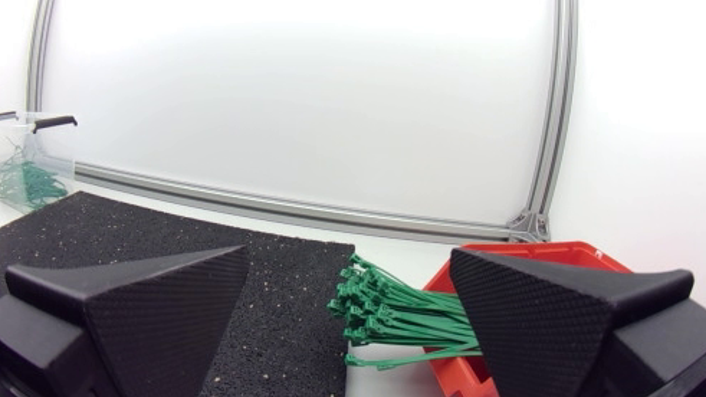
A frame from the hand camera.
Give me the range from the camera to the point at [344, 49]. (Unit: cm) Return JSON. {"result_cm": 56.6}
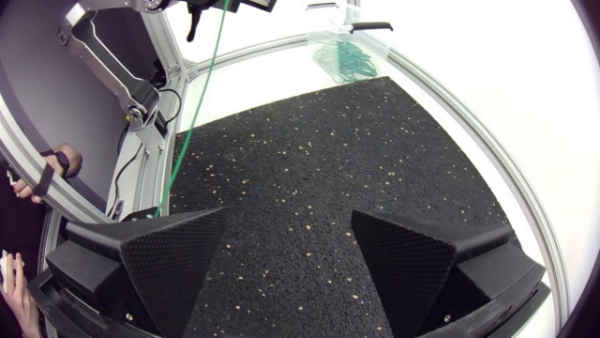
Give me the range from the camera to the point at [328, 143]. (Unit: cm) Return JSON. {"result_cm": 39.5}
